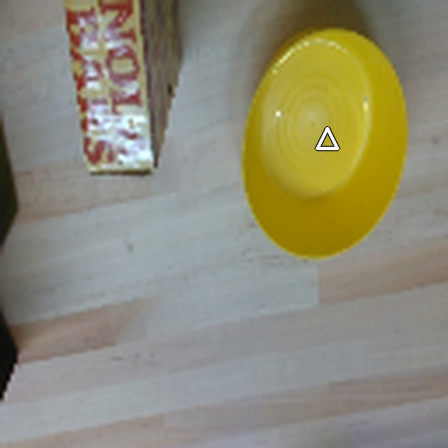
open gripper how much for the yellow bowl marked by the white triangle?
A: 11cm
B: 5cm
A: 11cm

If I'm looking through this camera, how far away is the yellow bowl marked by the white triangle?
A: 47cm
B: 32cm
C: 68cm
B: 32cm

